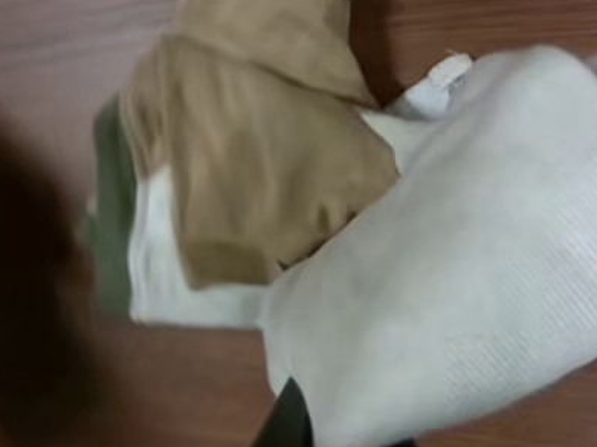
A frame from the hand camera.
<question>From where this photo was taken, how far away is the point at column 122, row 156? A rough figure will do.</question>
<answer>roughly 21 cm</answer>
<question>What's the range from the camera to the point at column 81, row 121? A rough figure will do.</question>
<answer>roughly 22 cm</answer>
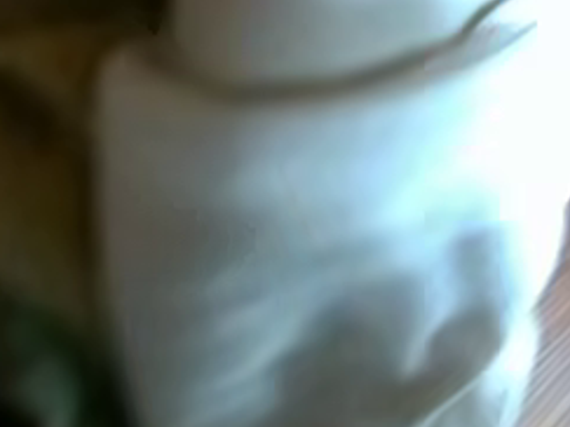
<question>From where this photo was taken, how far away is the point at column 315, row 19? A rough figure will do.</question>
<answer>roughly 9 cm</answer>
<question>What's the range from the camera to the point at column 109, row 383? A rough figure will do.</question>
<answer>roughly 11 cm</answer>
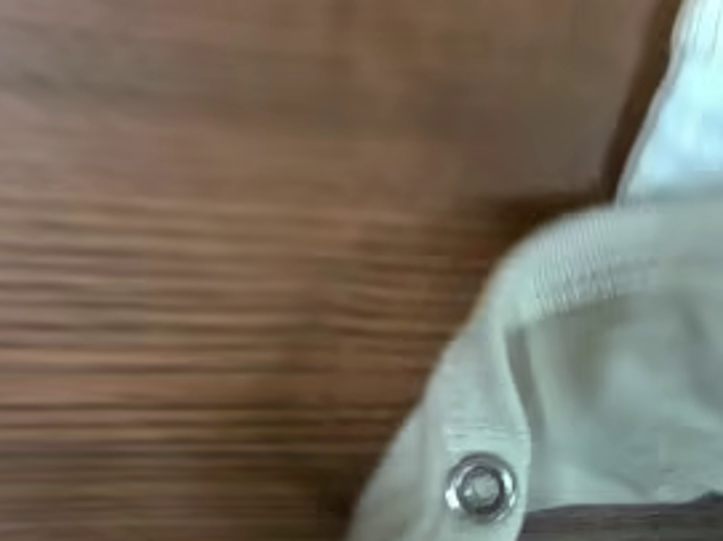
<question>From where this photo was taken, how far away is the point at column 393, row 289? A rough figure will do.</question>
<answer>roughly 14 cm</answer>
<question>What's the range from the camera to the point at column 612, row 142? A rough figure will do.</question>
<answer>roughly 14 cm</answer>
